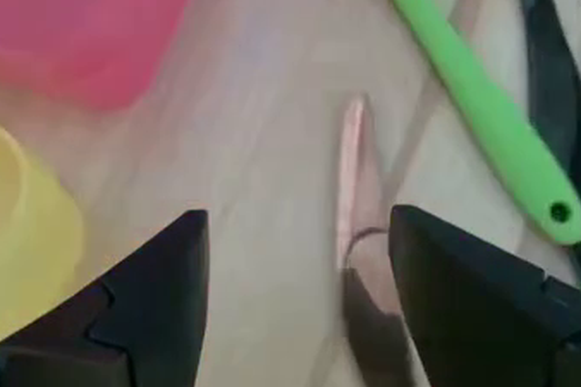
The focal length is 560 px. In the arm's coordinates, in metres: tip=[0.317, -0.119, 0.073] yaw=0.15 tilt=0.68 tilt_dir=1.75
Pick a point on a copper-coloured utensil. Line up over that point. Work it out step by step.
Copper-coloured utensil: pixel (351, 186)
Going straight down, the gripper lands at: (279, 266)
Offset right in the image ~ 0.025 m
Offset up in the image ~ 0.027 m
Image right, in the arm's axes = (cos(yaw), sin(yaw)) = (cos(0.15), sin(0.15)) = (0.989, 0.149)
Image up, in the arm's axes = (-sin(yaw), cos(yaw)) = (-0.149, 0.989)
Move = offset right * image right + offset up * image up = 0.025 * (0.989, 0.149) + 0.027 * (-0.149, 0.989) = (0.021, 0.030) m
Goal = tip + move = (0.317, -0.119) + (0.021, 0.030) = (0.338, -0.089) m
Distance to move = sqrt(0.021**2 + 0.030**2) = 0.037 m
Already lined up (within 0.02 m)? 0.037 >= 0.02, so no
